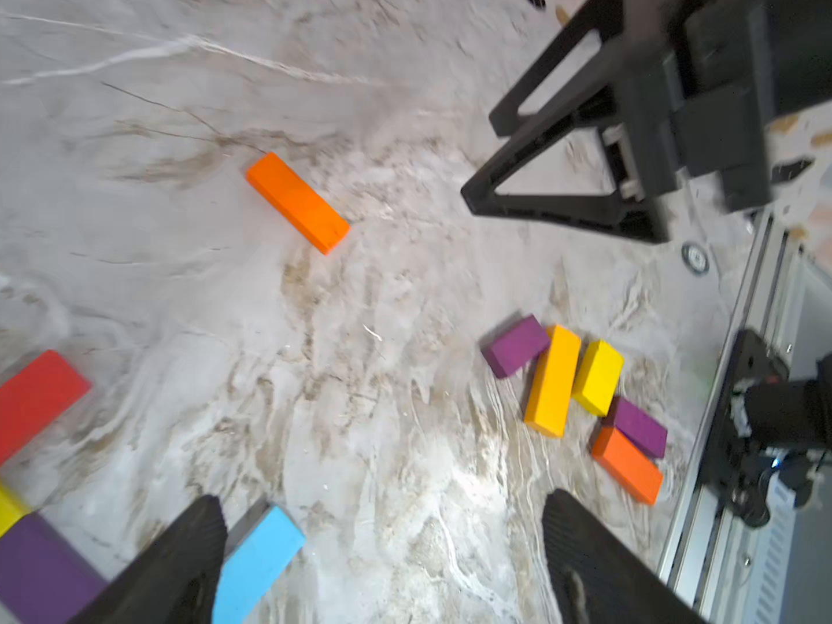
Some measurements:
Hand frame: the orange block @ (273, 179)'s up/down offset from the tool axis?
2.0 centimeters up
Horizontal alignment with the purple block @ (524, 340) requires moving which way, left or right?
Right
How far is the yellow block @ (550, 394) from the end of the gripper fingers?
28.1 centimeters
How far in front of the end effector tip, along its axis, is the orange block @ (273, 179)?
25.6 centimeters
How far sideways must you move the gripper to be aligned with the orange block @ (273, 179)?
8.9 centimeters to the left
how far ahead along the gripper direction is the purple block @ (524, 340)
22.5 centimeters
